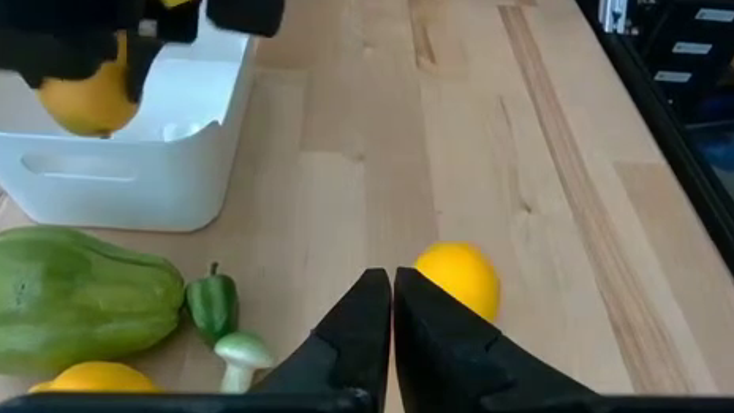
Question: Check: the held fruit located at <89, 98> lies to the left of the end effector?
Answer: yes

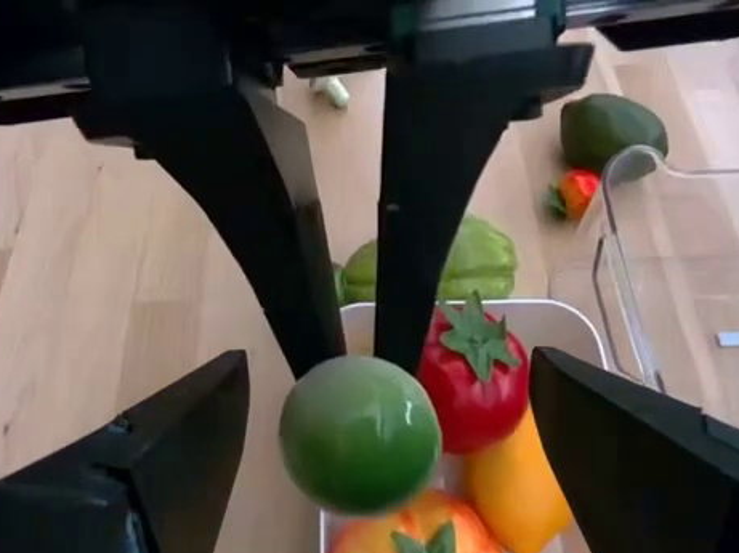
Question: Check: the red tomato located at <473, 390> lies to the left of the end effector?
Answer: no

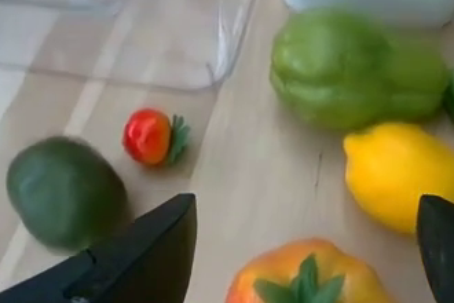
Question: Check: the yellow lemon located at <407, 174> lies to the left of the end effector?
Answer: no

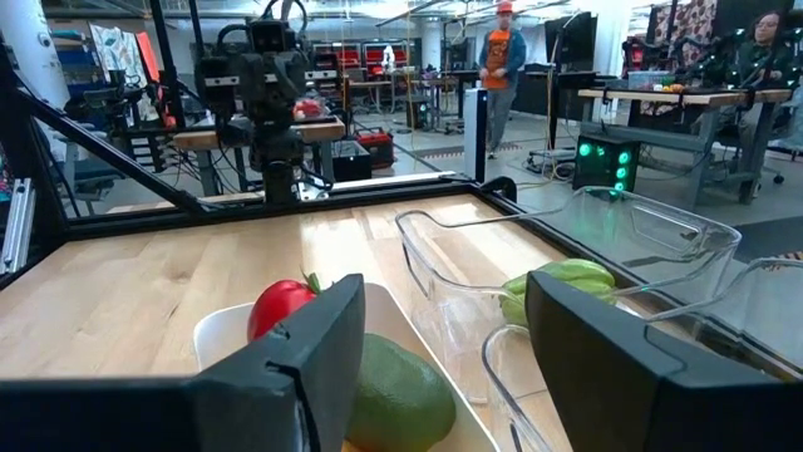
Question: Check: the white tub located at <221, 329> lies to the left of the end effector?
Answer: yes

